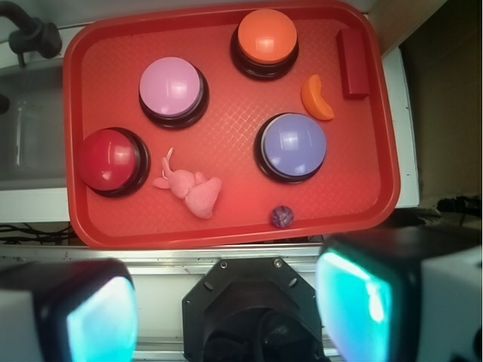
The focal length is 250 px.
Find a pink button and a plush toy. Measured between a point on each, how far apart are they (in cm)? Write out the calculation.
Pink button: pixel (170, 86), depth ~ 28.1 cm
Plush toy: pixel (198, 191), depth ~ 27.7 cm
Difference in the image plane ~ 12.5 cm
Depth difference = 28.1 - 27.7 = 0.4 cm
Distance = sqrt(difference in the image plane**2 + depth difference**2) = sqrt(12.5**2 + 0.4**2) = 12.5 cm
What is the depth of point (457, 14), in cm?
23.2
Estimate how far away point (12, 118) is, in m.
0.316
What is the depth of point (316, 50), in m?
0.320
